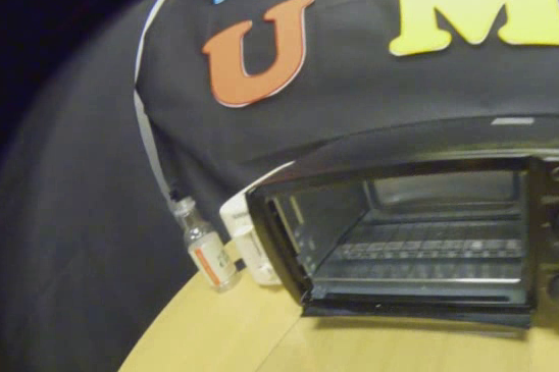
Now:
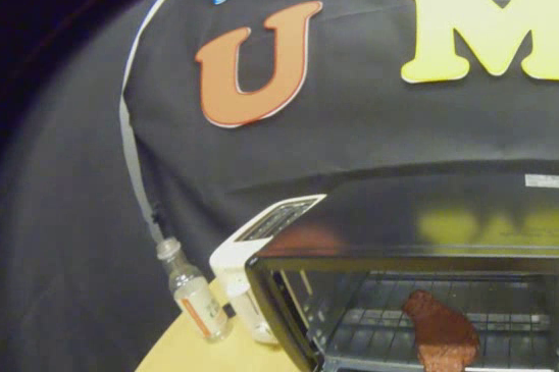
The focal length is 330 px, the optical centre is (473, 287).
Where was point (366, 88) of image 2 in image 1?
[359, 63]
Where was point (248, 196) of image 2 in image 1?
[258, 164]
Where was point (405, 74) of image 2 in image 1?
[393, 49]
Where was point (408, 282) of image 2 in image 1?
[397, 224]
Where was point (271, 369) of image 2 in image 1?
[271, 309]
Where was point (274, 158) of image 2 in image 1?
[280, 130]
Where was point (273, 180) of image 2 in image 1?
[281, 149]
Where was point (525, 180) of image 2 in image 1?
[494, 121]
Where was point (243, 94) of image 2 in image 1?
[249, 77]
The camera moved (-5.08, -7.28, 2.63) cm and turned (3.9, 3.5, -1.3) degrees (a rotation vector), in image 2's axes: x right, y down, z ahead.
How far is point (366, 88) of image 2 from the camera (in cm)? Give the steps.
Match in image 1: (359, 63)
Lens distortion: too large to triangulate
Depth by eye: about 46.1 cm
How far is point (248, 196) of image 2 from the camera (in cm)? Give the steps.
Match in image 1: (258, 164)
Lens distortion: too large to triangulate
Depth by eye: about 54.6 cm
